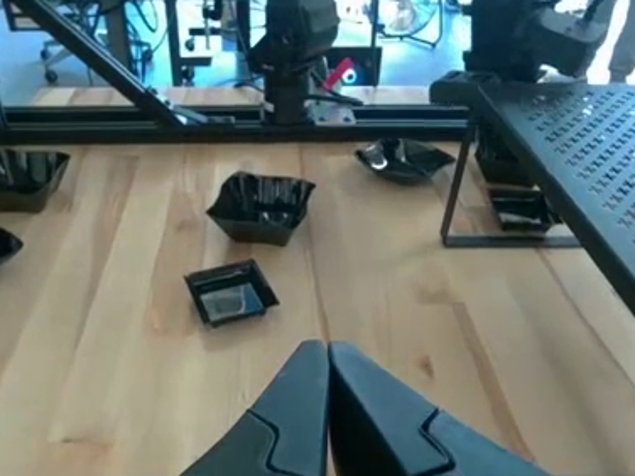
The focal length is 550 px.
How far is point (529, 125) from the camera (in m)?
0.36
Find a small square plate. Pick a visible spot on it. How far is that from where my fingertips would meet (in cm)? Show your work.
Where the fingertips would meet: pixel (340, 372), depth: about 10.9 cm
Small square plate: pixel (230, 289), depth: about 45.5 cm
Ahead = object depth - fingertip depth = 45.5 - 10.9 = 34.6 cm
Right of the fingertips: about -5.6 cm
Down from the fingertips: about -0.9 cm
Total distance = sqrt(ahead^2 + right^2 + down^2) = sqrt(34.6^2 + (-5.6)^2 + (-0.9)^2) = 35.1 cm
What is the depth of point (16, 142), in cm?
67.1
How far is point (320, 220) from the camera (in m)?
0.55
